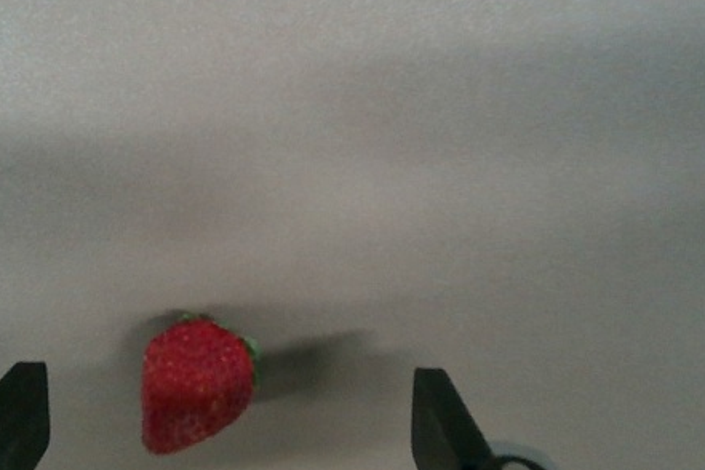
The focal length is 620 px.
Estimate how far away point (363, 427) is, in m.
0.184
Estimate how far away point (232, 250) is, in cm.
17.3
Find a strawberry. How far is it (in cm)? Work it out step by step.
Location: (199, 365)
Edges: (199, 317), (199, 442)
Size in the image = 442 - 317 = 125 px
True size ≈ 3.2 cm
Depth = focal length × true size / size in the image = 620 × 3.2 / 125 = 15.9 cm
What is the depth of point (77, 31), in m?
0.161
